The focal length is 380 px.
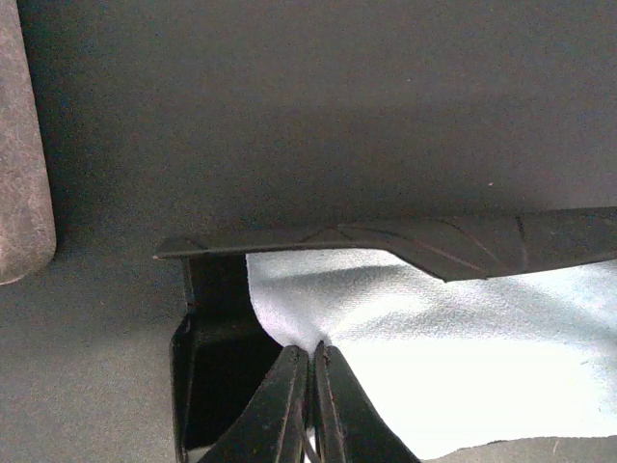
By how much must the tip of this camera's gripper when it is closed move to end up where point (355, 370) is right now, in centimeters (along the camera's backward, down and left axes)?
(-1.0, 0.5, -1.2)

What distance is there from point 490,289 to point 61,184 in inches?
5.25

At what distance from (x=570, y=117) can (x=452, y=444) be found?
0.132 meters

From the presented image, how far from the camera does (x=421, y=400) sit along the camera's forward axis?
115 mm

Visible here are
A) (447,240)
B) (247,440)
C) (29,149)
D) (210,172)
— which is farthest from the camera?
(210,172)

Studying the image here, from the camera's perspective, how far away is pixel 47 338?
0.380 ft

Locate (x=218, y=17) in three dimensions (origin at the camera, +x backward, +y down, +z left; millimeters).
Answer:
(-119, -69, 29)

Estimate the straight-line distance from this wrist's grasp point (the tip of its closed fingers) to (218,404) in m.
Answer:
0.032

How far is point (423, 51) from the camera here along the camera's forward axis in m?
0.135

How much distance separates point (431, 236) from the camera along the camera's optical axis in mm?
77

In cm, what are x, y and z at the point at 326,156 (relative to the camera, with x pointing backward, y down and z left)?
(-13.0, -2.7, -0.6)

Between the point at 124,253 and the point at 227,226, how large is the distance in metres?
0.033

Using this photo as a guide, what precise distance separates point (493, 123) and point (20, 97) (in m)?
0.153

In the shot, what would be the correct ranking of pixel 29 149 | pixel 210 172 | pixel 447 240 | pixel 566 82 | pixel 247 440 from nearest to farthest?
pixel 247 440 < pixel 447 240 < pixel 29 149 < pixel 210 172 < pixel 566 82

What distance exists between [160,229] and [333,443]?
90 millimetres

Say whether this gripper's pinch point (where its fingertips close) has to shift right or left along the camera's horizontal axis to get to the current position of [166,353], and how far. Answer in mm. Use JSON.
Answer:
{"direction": "left", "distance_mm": 48}

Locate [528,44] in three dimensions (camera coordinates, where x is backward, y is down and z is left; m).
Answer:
(-0.144, -0.073, -0.084)

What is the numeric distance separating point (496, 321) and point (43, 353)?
138mm

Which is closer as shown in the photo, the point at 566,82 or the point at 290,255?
the point at 290,255

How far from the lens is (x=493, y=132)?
0.470 feet

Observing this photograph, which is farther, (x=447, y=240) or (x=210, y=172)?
(x=210, y=172)

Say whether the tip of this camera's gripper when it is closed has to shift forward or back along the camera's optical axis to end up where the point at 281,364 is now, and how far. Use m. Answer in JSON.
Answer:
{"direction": "back", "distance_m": 0.017}

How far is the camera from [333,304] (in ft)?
0.333

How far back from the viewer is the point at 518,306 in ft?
0.367

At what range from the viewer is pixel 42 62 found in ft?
0.361

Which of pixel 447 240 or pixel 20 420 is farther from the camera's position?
pixel 20 420

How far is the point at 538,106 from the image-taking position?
147mm
